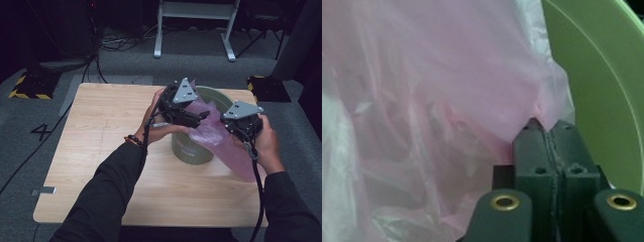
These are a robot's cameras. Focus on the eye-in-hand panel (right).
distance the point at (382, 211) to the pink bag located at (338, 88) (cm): 6.2
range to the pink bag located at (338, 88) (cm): 16.7
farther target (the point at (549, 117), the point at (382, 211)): point at (382, 211)
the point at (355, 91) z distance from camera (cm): 16.6
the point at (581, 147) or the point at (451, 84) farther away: point at (451, 84)
